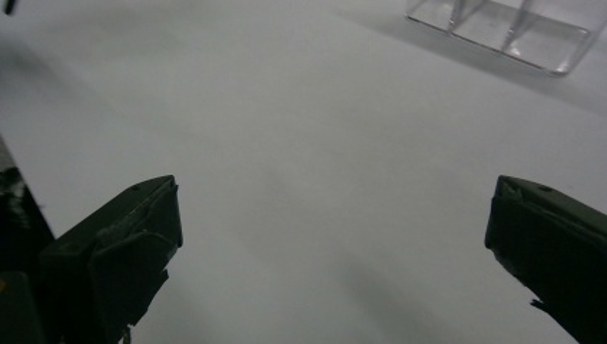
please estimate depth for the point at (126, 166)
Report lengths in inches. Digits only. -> 8.6
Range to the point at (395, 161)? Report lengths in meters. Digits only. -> 0.190
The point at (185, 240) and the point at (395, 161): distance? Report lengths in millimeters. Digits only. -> 134
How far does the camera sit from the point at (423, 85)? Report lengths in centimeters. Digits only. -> 22.0
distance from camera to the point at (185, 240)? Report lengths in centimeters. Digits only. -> 18.2
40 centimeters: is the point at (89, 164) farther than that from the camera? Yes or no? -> no
